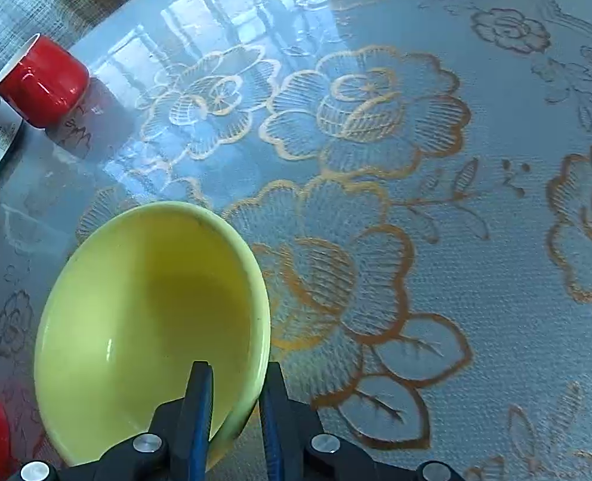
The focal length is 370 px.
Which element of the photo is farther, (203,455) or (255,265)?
(255,265)

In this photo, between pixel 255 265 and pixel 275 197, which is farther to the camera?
pixel 275 197

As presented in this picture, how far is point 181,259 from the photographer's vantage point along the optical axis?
15.6 centimetres

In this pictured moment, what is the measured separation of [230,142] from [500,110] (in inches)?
6.01

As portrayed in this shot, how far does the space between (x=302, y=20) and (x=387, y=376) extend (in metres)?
0.25

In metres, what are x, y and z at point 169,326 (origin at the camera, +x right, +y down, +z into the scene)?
(-0.057, 0.039, 0.157)

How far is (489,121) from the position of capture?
6.27 inches

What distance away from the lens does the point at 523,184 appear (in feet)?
0.46

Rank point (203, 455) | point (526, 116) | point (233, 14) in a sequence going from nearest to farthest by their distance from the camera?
point (203, 455)
point (526, 116)
point (233, 14)

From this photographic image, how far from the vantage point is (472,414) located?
11.0 centimetres

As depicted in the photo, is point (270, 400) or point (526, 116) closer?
point (270, 400)

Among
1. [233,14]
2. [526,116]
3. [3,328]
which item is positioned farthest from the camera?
[233,14]

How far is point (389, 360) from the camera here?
129mm

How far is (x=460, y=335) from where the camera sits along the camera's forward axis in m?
0.12

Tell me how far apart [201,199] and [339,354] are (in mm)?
112

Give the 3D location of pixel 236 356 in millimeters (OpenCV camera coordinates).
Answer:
(-23, 46, 140)

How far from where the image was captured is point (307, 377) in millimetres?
136

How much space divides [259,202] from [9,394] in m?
0.22

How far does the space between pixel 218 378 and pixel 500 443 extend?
11.5 cm

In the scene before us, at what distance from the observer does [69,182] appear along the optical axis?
0.852 feet

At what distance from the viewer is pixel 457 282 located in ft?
0.44

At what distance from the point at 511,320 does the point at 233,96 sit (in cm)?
20.4

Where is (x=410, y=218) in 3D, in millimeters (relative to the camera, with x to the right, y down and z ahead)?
(49, -10, 152)
